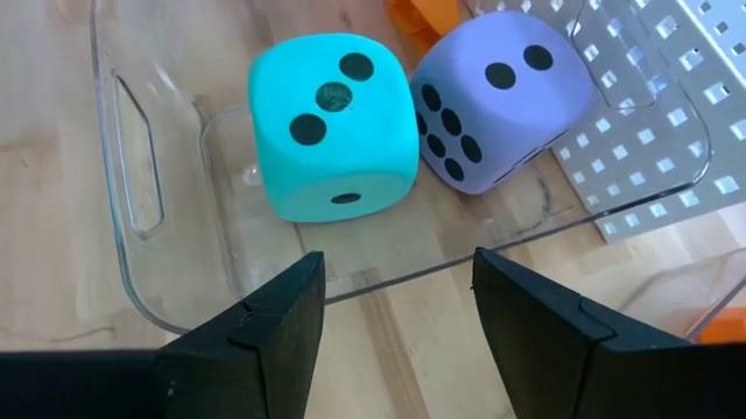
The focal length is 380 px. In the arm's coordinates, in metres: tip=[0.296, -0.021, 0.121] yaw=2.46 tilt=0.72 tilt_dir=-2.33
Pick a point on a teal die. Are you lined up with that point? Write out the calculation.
Teal die: at (330, 97)
Going straight down, the gripper lands at: (375, 313)
Offset right in the image ≈ -0.027 m
Offset up in the image ≈ 0.094 m
Image right, in the arm's axes = (cos(yaw), sin(yaw)) = (cos(2.46), sin(2.46)) = (-0.777, 0.630)
Image up, in the arm's axes = (-sin(yaw), cos(yaw)) = (-0.630, -0.777)
Move = offset right * image right + offset up * image up = -0.027 * (-0.777, 0.630) + 0.094 * (-0.630, -0.777) = (-0.038, -0.090) m
Target = tip + move = (0.296, -0.021) + (-0.038, -0.090) = (0.258, -0.111) m
Distance to move = sqrt((-0.038)^2 + (-0.090)^2) = 0.098 m
Lined up (within 0.02 m)? 0.098 >= 0.02, so no
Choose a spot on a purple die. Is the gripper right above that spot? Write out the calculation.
Purple die: at (504, 91)
Going straight down, the gripper lands at: (375, 313)
Offset right in the image ≈ 0.061 m
Offset up in the image ≈ 0.105 m
Image right, in the arm's axes = (cos(yaw), sin(yaw)) = (cos(2.46), sin(2.46)) = (-0.777, 0.630)
Image up, in the arm's axes = (-sin(yaw), cos(yaw)) = (-0.630, -0.777)
Move = offset right * image right + offset up * image up = 0.061 * (-0.777, 0.630) + 0.105 * (-0.630, -0.777) = (-0.114, -0.043) m
Target = tip + move = (0.296, -0.021) + (-0.114, -0.043) = (0.182, -0.064) m
Distance to move = sqrt((-0.114)^2 + (-0.043)^2) = 0.122 m
Lined up (within 0.02 m)? 0.122 >= 0.02, so no
